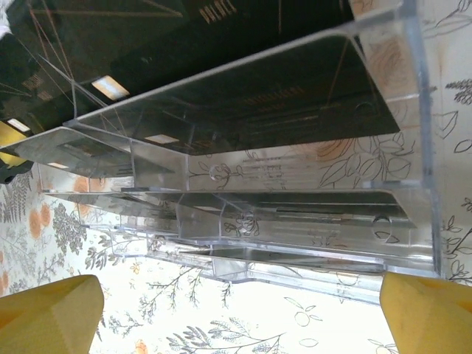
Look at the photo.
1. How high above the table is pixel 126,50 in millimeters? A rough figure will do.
95 millimeters
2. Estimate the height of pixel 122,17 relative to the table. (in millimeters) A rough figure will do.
100 millimeters
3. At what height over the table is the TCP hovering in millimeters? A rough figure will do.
67 millimeters
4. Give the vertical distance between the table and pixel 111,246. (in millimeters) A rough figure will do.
0 millimeters
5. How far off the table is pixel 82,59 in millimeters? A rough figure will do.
98 millimeters
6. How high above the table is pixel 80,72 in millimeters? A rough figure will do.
96 millimeters
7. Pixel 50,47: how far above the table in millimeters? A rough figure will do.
104 millimeters
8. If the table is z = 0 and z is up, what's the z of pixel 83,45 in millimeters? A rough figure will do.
100 millimeters
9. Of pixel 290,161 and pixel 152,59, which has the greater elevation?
pixel 152,59
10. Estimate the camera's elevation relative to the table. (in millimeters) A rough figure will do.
141 millimeters
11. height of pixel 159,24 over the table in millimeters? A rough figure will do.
96 millimeters
